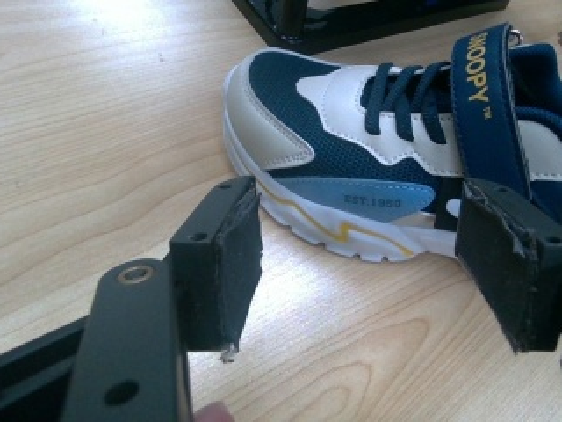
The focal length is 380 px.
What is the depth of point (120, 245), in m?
0.166
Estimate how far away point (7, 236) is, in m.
0.156
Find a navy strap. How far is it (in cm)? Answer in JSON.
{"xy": [492, 153], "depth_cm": 15.0}
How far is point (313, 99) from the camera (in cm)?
18.0
